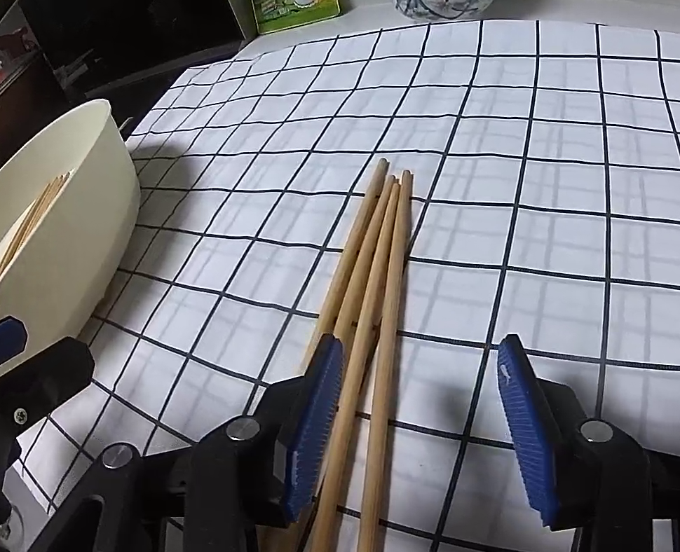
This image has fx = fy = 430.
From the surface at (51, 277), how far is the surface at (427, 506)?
That's roughly 23.0 cm.

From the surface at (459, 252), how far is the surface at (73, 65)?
That's roughly 87.6 cm.

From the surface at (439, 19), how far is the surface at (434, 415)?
That's roughly 33.4 cm.

